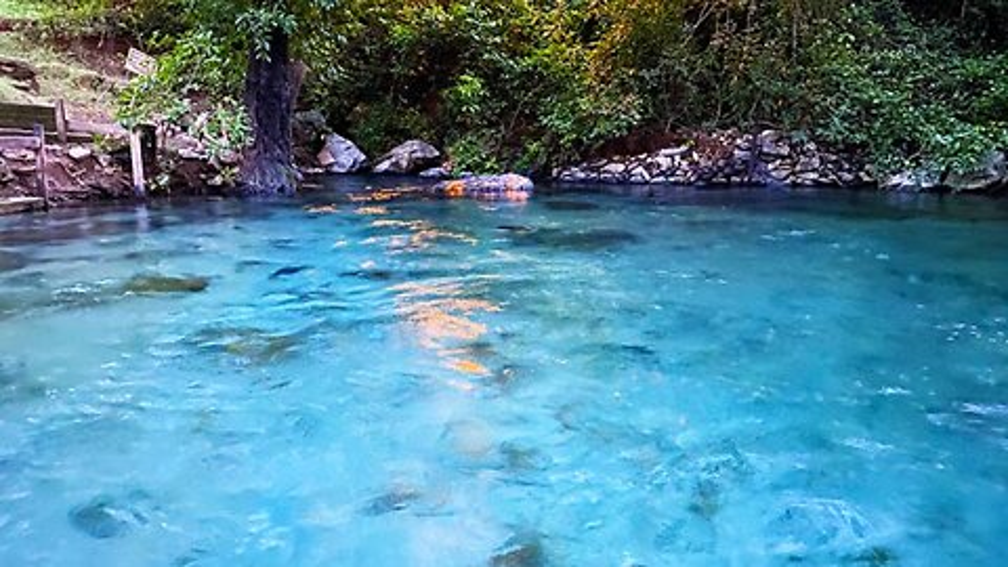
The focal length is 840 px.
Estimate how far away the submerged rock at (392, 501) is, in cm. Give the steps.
Endpoints: (364, 508), (420, 496)
Physical size: about 18.0 cm
Size in pixels = sqrt((420 - 364)^2 + (508 - 496)^2) = 57 px
Depth = focal length * physical size / size in pixels = 840 * 18.0 / 57 = 265.3 cm
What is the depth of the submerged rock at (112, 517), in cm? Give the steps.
Endpoints: (77, 529), (133, 504)
Physical size: about 18.5 cm
Size in pixels = sqrt((133 - 77)^2 + (529 - 504)^2) = 61 px
Depth = focal length * physical size / size in pixels = 840 * 18.5 / 61 = 254.8 cm
